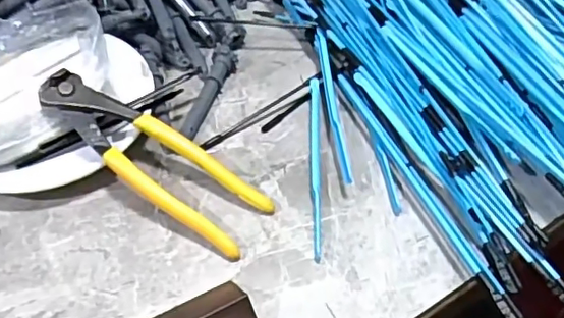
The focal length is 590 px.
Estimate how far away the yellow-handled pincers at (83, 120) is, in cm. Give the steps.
Endpoints: (63, 68), (262, 211)
Real span ≈ 15.9 cm
Apparent span = sqrt((262 - 63)^2 + (211 - 68)^2) = 245 px
Depth = focal length * real span / apparent span = 590 * 15.9 / 245 = 38.3 cm
